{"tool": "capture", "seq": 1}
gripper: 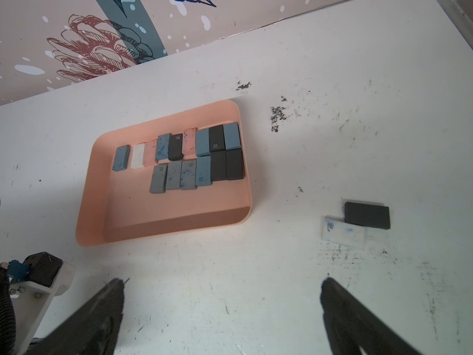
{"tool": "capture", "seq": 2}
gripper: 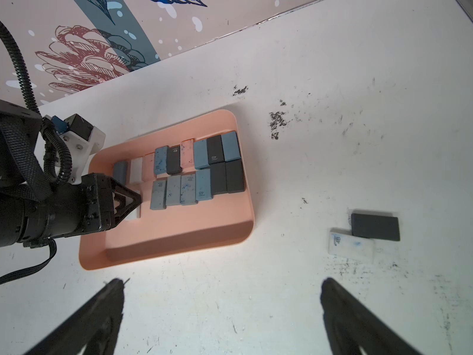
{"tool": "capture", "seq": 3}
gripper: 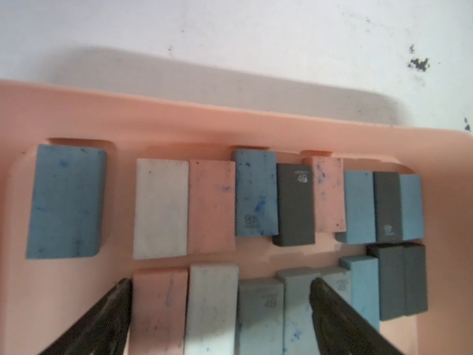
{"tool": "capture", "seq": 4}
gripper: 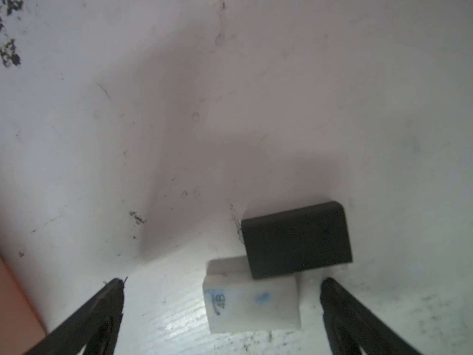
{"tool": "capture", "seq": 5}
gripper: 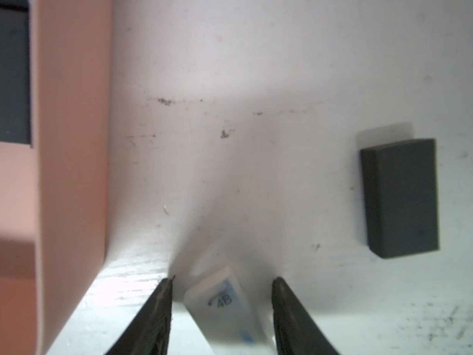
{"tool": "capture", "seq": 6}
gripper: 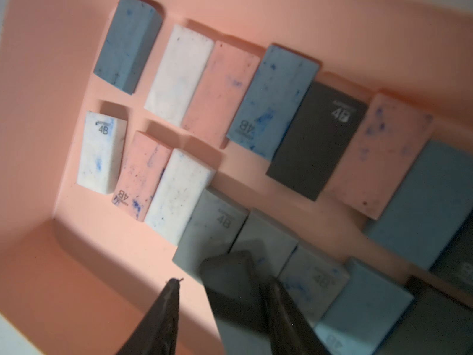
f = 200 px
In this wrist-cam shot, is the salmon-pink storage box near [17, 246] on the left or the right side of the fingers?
left

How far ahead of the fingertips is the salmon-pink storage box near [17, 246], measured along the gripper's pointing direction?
1.3 in

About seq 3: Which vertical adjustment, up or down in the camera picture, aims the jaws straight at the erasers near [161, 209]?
up

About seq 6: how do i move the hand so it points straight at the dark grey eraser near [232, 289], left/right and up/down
right: 0.2 in and up: 0.2 in

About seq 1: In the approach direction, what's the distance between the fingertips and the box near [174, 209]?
7.8 in

